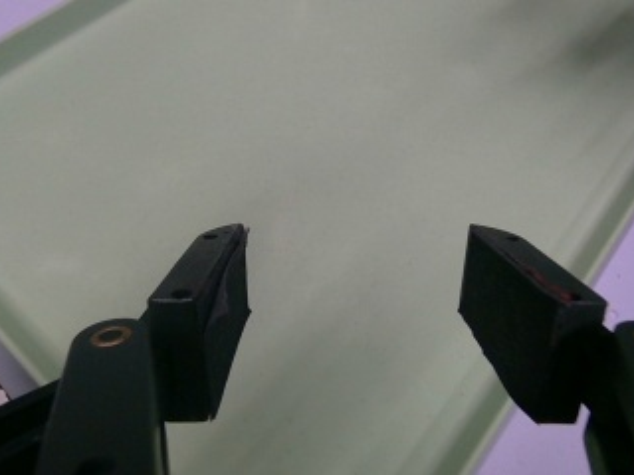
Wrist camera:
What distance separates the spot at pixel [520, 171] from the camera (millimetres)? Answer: 202 millimetres
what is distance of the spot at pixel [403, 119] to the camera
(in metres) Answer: 0.207 metres
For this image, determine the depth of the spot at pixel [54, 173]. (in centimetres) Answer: 18.1 centimetres
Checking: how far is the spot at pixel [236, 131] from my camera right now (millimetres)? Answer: 196 millimetres
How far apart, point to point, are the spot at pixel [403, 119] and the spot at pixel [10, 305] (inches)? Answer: 7.2 inches
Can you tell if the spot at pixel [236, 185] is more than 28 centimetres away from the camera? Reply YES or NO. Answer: NO
